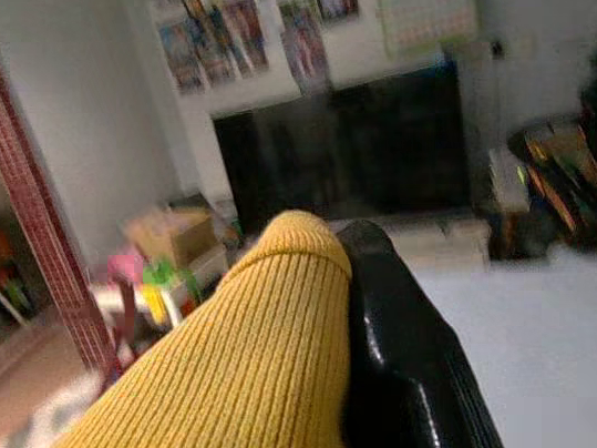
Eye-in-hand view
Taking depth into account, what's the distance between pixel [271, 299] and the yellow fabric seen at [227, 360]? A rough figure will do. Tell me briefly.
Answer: They're about 1 cm apart.
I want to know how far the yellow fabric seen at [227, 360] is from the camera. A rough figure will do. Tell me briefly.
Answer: The depth is 7 cm.
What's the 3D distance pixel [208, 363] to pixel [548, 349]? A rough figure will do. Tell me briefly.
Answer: About 50 cm, straight-line.
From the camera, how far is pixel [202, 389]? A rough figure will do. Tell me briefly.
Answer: I'd say 7 cm.
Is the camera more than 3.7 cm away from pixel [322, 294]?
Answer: yes
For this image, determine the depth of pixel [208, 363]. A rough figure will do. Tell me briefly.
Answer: Pixel [208, 363] sits about 7 cm away.
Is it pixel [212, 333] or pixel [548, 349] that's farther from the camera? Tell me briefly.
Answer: Pixel [548, 349], it's more distant.
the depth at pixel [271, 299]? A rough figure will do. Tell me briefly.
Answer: 7 cm or so.
